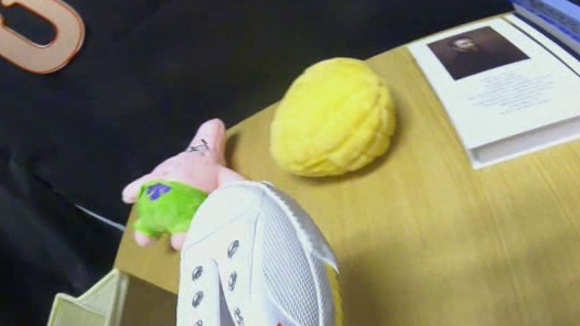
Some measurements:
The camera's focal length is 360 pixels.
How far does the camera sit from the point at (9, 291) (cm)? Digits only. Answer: 75.4
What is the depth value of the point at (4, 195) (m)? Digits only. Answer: 0.887
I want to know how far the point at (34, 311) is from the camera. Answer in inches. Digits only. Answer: 30.8
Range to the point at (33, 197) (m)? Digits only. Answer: 0.966
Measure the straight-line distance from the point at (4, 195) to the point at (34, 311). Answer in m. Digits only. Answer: 0.425
